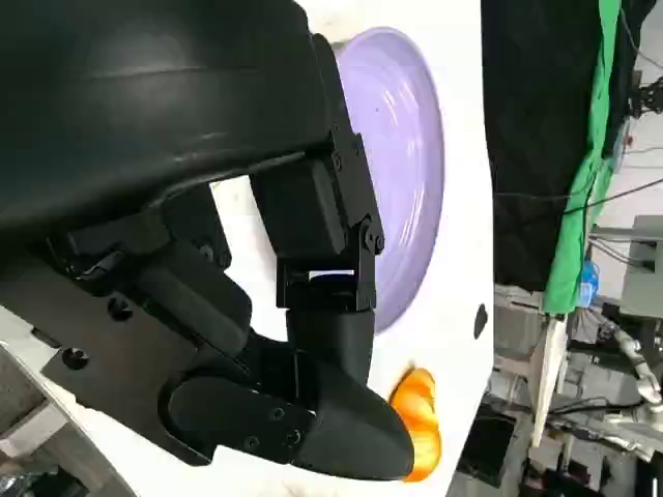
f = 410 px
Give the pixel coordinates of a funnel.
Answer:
Not in the image
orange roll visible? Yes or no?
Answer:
Yes
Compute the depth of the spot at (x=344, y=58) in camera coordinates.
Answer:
9.6 in
